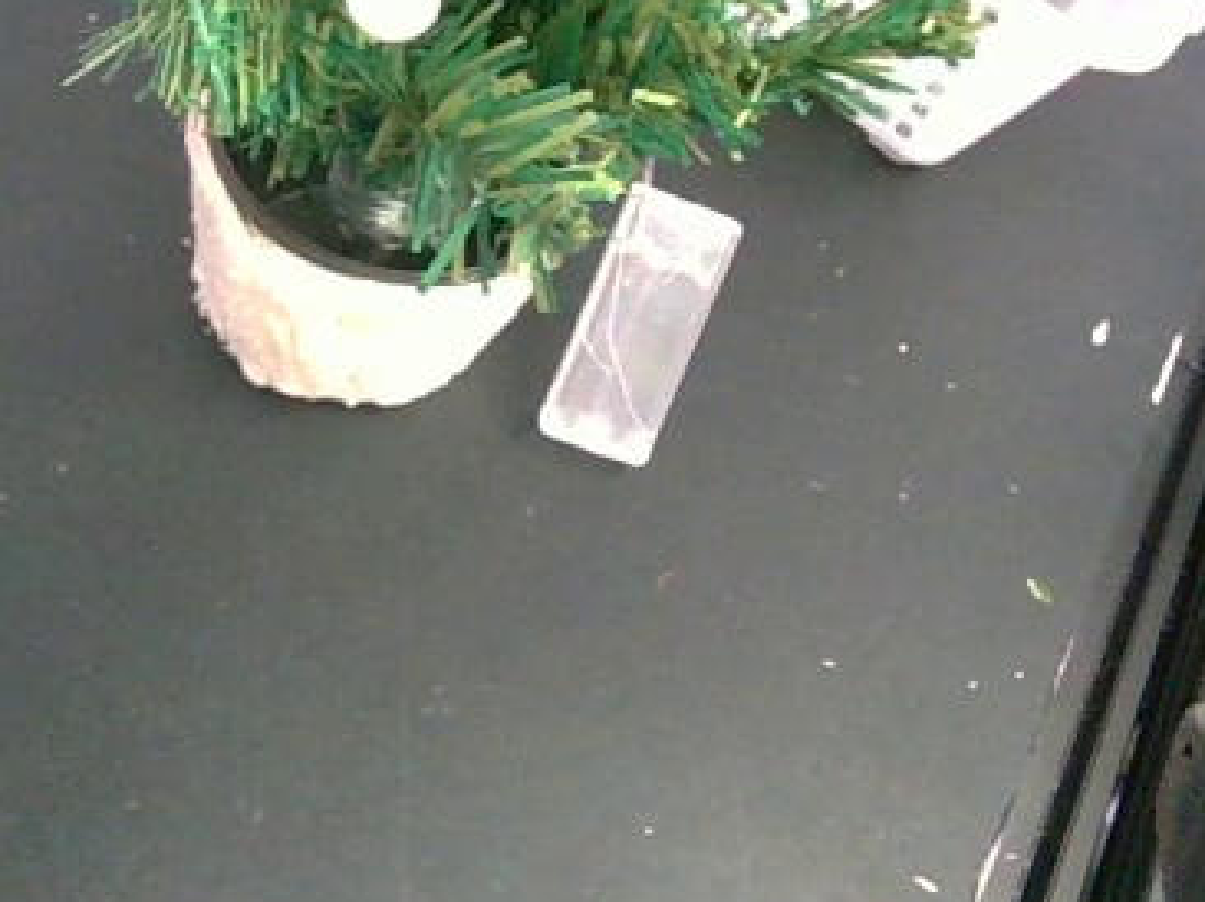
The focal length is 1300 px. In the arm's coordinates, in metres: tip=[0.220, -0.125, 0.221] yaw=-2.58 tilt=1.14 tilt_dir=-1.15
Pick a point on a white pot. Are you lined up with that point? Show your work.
White pot: pixel (314, 324)
Where the gripper would land if it went straight down: below the image
Offset right in the image: about -0.015 m
Offset up in the image: about 0.171 m
Image right, in the arm's axes = (cos(yaw), sin(yaw)) = (cos(-2.58), sin(-2.58)) = (-0.846, -0.533)
Image up, in the arm's axes = (-sin(yaw), cos(yaw)) = (0.533, -0.846)
Move = offset right * image right + offset up * image up = -0.015 * (-0.846, -0.533) + 0.171 * (0.533, -0.846) = (0.104, -0.137) m
New position = tip + move = (0.220, -0.125) + (0.104, -0.137) = (0.324, -0.262) m
Length of the move = sqrt(0.104^2 + (-0.137)^2) = 0.172 m
Lined up (within 0.02 m)? 0.172 >= 0.02, so no
